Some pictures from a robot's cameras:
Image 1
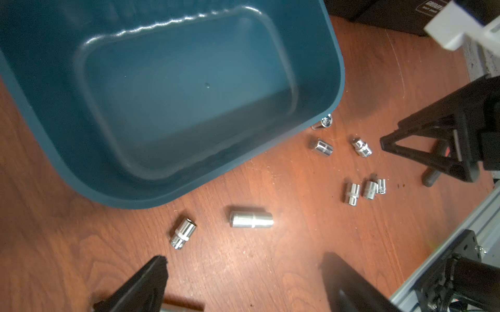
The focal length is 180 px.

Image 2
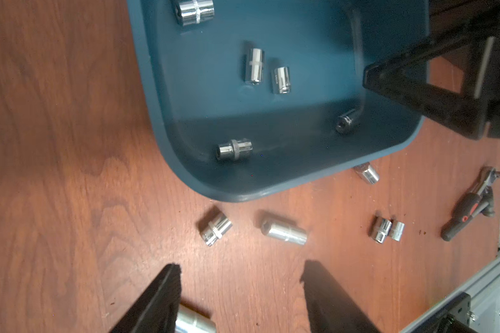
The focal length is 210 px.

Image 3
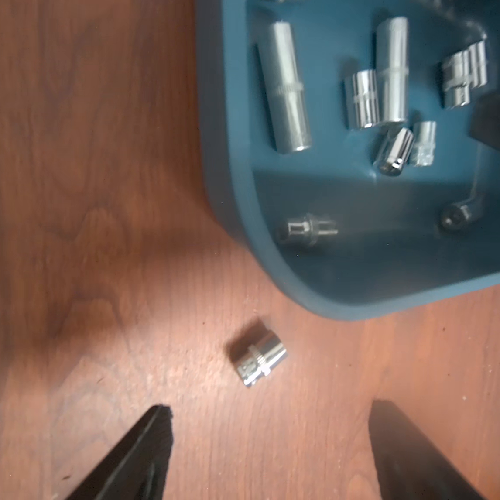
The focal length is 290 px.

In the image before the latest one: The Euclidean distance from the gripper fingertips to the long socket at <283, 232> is twelve centimetres.
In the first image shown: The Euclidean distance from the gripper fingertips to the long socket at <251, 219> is ten centimetres.
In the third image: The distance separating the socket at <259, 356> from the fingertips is five centimetres.
